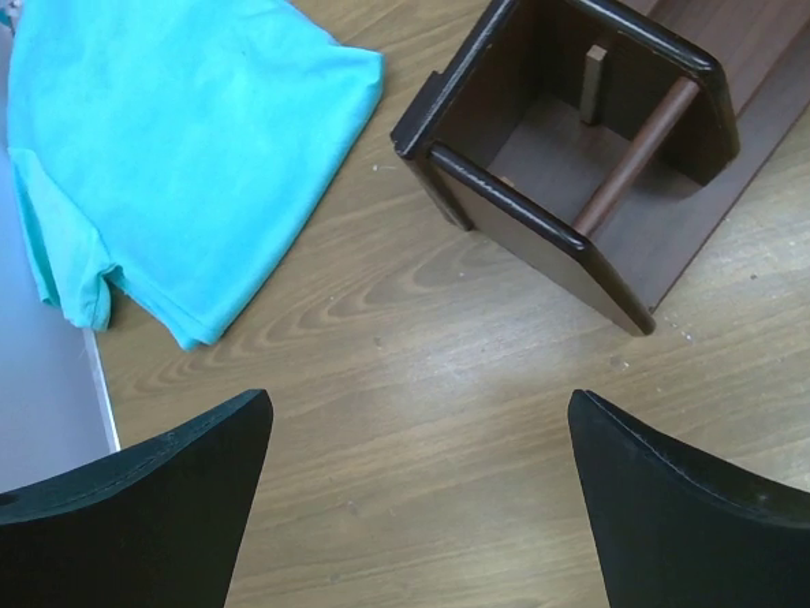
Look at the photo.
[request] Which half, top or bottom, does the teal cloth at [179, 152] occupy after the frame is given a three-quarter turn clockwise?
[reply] bottom
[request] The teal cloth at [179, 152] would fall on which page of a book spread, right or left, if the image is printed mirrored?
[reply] right
